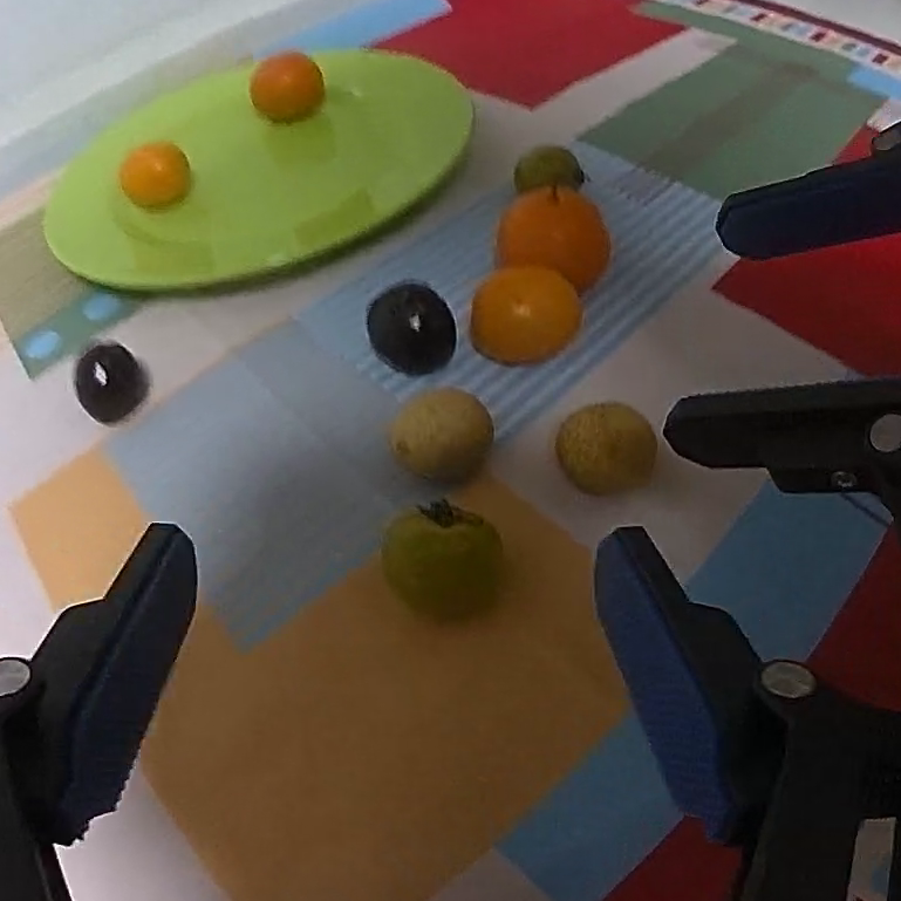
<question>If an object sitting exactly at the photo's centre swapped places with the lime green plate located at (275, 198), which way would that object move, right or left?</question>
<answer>Left.</answer>
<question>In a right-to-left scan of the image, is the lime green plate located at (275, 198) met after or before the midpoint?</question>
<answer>After.</answer>
